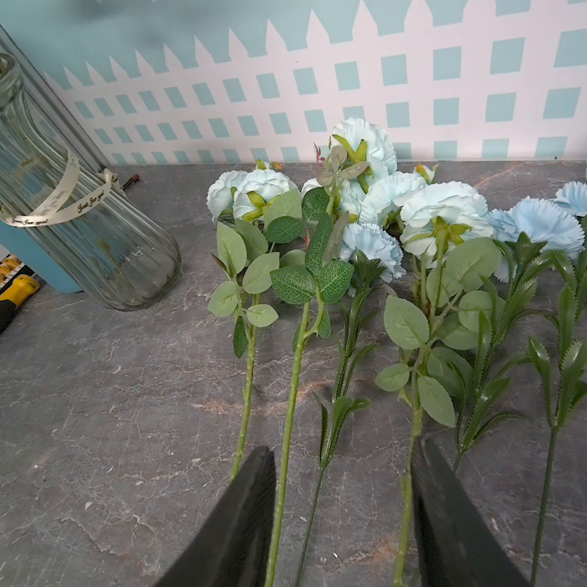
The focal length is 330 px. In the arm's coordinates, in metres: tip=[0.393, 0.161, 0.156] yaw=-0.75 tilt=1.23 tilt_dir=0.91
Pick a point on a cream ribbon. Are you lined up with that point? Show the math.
Cream ribbon: at (52, 203)
Going straight down, the gripper lands at: (393, 546)
Error right in the image ≈ -0.254 m
Error up in the image ≈ 0.209 m
Image right, in the arm's axes = (cos(yaw), sin(yaw)) = (cos(-0.75), sin(-0.75)) = (0.732, -0.682)
Image up, in the arm's axes = (-sin(yaw), cos(yaw)) = (0.682, 0.732)
Move = error right * image right + error up * image up = -0.254 * (0.732, -0.682) + 0.209 * (0.682, 0.732) = (-0.043, 0.326) m
Target = tip + move = (0.393, 0.161) + (-0.043, 0.326) = (0.350, 0.487) m
Distance to move = sqrt((-0.043)^2 + 0.326^2) = 0.329 m
Lined up (within 0.02 m)? 0.329 >= 0.02, so no
